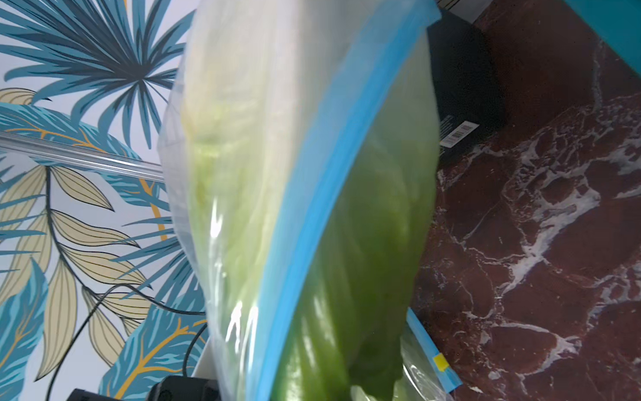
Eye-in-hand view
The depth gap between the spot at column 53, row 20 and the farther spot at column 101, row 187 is 27 centimeters.
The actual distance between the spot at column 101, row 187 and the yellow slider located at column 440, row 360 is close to 85 centimeters.
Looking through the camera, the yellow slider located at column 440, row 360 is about 26 centimeters away.
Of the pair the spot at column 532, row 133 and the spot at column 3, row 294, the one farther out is the spot at column 3, row 294.
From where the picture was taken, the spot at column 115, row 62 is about 53 centimeters away.
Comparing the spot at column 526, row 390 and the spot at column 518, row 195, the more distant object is the spot at column 518, row 195.
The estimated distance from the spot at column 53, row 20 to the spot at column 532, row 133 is 69 centimeters.
